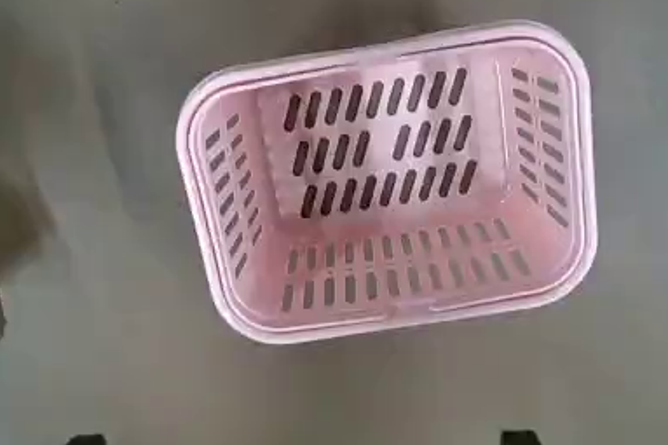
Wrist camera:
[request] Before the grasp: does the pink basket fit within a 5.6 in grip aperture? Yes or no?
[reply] no
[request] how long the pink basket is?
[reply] Best guess, 10.6 in.
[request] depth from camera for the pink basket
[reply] That's 24.1 in.
